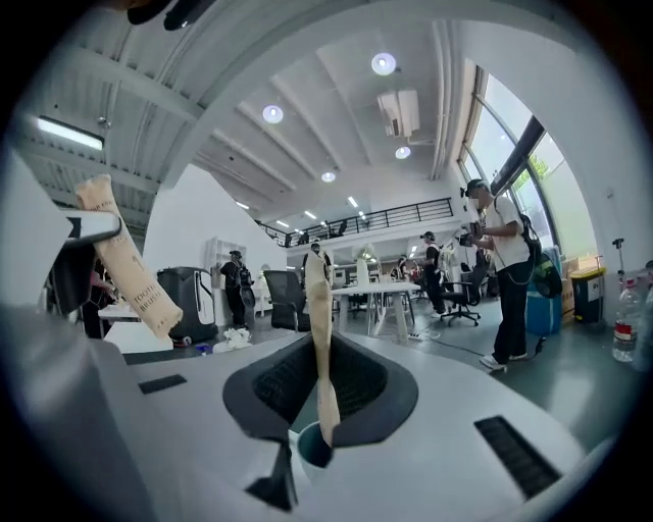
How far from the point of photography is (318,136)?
475.7 centimetres

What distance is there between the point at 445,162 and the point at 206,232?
25.928 feet

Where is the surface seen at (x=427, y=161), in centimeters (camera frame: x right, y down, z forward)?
(419.8, -411.7, 527.1)

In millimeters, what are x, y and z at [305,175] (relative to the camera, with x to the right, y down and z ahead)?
(-1108, -4094, 7086)

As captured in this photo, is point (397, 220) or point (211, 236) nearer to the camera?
point (211, 236)

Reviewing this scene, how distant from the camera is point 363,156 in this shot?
589.1 cm

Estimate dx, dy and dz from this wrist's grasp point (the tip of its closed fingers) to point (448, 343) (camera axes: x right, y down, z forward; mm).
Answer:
(1372, 909, 1256)

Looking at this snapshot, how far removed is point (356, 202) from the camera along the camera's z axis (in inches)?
283.01

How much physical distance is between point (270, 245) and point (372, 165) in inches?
221.59

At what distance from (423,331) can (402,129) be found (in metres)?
5.348

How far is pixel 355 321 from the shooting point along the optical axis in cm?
296.1

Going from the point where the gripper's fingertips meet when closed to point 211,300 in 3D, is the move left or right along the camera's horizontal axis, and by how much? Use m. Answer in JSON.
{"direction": "left", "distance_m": 1.721}

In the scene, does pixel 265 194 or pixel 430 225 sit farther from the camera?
pixel 265 194

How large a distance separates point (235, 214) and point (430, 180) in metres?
7.261

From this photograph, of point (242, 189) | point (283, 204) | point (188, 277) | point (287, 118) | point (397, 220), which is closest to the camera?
point (188, 277)

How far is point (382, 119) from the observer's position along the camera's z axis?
3991 mm

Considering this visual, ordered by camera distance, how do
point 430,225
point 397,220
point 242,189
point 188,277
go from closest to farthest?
point 188,277 → point 430,225 → point 397,220 → point 242,189

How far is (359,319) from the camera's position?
10.299 feet

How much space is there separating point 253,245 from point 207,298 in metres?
2.672

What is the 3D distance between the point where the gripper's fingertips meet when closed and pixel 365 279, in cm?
96.1

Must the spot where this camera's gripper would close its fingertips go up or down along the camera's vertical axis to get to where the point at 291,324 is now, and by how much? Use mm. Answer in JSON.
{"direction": "down", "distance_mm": 547}

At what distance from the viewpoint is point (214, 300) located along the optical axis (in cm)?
254.3

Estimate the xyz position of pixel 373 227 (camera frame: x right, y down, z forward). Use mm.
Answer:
(1960, -1308, 6384)

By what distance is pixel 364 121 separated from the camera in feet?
13.694

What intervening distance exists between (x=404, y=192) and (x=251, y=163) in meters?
6.602

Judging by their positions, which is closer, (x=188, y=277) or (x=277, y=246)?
(x=188, y=277)

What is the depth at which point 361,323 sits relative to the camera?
9.099 feet
